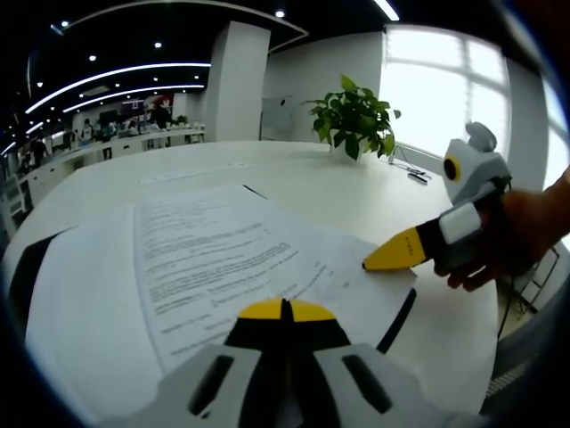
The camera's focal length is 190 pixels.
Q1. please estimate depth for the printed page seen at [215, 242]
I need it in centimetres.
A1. 17.0

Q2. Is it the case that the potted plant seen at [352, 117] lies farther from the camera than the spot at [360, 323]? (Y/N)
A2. Y

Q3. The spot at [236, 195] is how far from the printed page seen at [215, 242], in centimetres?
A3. 12.1

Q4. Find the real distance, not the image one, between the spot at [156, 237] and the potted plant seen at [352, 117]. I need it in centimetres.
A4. 71.7

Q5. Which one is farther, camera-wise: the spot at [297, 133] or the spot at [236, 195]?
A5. spot at [297, 133]

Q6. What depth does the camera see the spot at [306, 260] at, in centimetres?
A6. 16.0

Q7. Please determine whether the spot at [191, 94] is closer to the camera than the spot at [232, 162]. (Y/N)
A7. N

